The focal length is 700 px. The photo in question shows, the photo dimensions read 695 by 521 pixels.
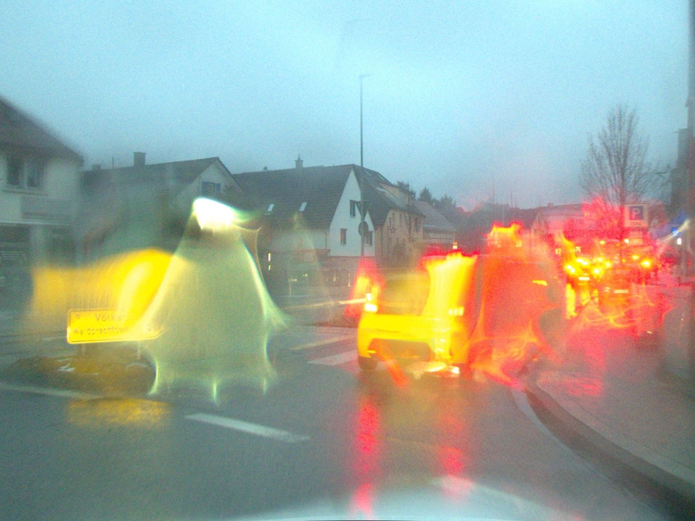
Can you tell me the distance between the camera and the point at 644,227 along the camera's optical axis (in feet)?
81.6

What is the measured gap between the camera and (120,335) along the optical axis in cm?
994

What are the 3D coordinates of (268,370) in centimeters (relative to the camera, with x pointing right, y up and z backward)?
(-117, -155, -1041)

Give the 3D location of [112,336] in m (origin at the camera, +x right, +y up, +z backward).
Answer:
(-3.29, -1.01, -9.88)

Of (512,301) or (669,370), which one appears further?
(512,301)

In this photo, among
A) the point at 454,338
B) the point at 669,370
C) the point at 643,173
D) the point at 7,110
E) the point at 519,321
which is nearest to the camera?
the point at 669,370

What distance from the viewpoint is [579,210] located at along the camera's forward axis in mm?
25506

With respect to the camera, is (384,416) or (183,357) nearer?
(384,416)

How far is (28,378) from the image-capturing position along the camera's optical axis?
927cm

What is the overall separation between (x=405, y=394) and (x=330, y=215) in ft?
162

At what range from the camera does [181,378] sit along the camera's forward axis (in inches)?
381

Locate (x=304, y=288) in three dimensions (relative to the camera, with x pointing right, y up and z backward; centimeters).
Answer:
(-181, -113, -2977)

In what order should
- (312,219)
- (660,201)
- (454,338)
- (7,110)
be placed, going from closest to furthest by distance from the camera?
(454,338) → (660,201) → (7,110) → (312,219)

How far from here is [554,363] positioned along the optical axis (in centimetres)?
1141

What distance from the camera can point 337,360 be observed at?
11.6 m

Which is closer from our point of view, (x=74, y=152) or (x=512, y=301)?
(x=512, y=301)

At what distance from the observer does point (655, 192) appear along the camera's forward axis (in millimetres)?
24626

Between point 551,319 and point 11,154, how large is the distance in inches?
993

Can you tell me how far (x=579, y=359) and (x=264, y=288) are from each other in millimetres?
20417

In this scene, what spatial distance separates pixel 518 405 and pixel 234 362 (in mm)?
4475

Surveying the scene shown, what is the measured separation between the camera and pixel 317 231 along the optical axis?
5836 centimetres

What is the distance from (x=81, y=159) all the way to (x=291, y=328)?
2337 centimetres

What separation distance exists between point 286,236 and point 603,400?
52.8m
